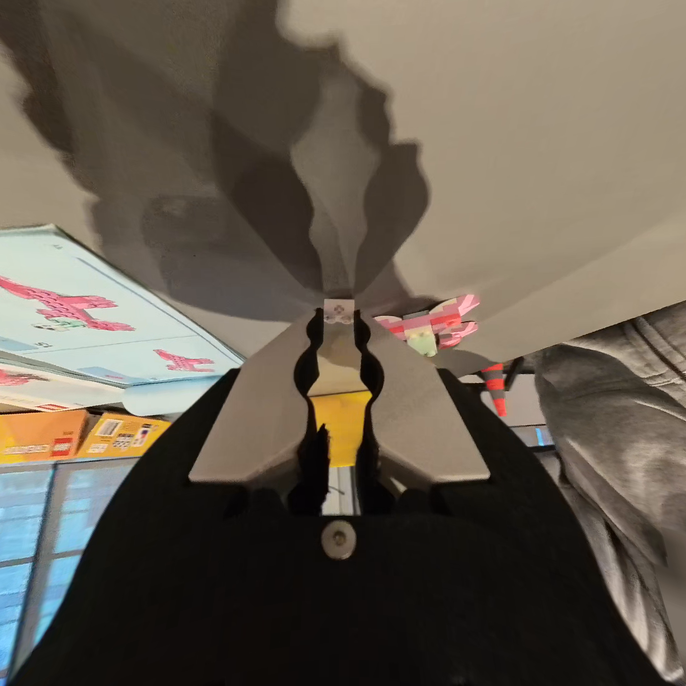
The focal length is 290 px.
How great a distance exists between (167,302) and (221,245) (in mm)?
56

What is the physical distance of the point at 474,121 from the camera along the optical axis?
71 millimetres

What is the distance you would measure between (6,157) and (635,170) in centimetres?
17.2

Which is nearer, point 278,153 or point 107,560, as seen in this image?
point 107,560

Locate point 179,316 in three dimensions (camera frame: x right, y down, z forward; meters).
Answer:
(-0.087, -0.014, 0.153)

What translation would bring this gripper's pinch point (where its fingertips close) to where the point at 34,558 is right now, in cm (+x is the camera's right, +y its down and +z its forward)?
(-237.2, 167.8, 206.3)

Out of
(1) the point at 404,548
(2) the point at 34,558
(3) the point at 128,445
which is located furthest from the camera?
(2) the point at 34,558

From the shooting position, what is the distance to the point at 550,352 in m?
0.321

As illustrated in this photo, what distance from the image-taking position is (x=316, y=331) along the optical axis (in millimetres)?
120

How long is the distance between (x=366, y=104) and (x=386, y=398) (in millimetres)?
73

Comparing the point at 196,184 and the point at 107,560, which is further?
the point at 196,184

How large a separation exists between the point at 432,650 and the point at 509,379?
0.694 m

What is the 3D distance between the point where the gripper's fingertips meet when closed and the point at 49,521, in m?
3.521

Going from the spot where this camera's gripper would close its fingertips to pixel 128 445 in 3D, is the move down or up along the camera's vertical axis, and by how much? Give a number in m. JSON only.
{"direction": "down", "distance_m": 0.169}

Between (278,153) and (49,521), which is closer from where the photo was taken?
(278,153)

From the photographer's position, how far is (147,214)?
89 mm

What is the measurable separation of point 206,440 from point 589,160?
0.131 meters

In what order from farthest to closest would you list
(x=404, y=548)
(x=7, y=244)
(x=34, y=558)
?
(x=34, y=558), (x=7, y=244), (x=404, y=548)

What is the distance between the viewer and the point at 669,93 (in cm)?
6.8

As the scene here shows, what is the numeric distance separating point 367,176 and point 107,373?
0.257m

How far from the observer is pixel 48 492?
7.733 ft

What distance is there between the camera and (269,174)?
0.079m

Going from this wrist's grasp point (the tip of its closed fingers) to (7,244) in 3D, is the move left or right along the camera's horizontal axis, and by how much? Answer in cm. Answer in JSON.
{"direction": "left", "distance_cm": 11.0}

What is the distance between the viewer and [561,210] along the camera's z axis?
4.03 inches

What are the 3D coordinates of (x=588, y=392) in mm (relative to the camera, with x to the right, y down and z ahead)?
(244, 49, 286)

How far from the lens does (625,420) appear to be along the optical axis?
0.847 ft

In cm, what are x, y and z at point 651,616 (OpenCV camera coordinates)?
(30.3, 26.8, 28.3)
